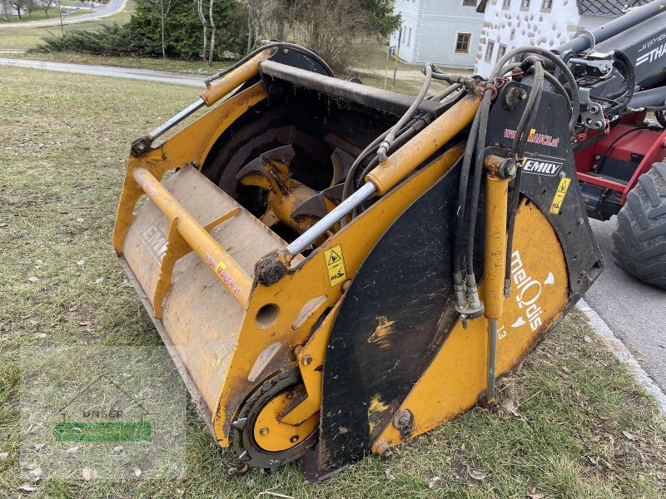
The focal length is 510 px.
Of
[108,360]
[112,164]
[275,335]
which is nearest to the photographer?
[275,335]

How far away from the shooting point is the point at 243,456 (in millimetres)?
2061

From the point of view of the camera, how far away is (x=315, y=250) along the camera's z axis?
188 centimetres

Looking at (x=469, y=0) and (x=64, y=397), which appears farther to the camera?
(x=469, y=0)

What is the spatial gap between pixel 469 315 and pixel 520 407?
931 millimetres

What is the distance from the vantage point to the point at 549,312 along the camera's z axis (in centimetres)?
258

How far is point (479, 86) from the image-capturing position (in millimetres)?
1969

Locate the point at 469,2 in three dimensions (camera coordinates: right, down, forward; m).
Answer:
(7.07, -12.87, 26.72)

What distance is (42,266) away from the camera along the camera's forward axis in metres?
3.82

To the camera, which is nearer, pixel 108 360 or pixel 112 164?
pixel 108 360

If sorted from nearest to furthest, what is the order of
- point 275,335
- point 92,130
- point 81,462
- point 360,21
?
1. point 275,335
2. point 81,462
3. point 92,130
4. point 360,21

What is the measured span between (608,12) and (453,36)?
15714 mm

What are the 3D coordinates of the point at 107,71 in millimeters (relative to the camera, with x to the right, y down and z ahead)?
(-7679, -6089, 17531)

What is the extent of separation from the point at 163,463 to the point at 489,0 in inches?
875

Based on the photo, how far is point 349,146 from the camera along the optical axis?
3332mm

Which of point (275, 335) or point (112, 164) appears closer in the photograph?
point (275, 335)

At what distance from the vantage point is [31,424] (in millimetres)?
2488

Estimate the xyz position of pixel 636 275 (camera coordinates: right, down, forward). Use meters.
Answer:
(2.32, 0.20, 3.93)

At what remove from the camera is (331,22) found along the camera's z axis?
17.8 meters

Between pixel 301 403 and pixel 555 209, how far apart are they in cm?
141

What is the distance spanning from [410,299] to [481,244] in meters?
0.38

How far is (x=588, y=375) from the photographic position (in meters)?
3.02

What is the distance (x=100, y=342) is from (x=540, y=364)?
2.65 metres
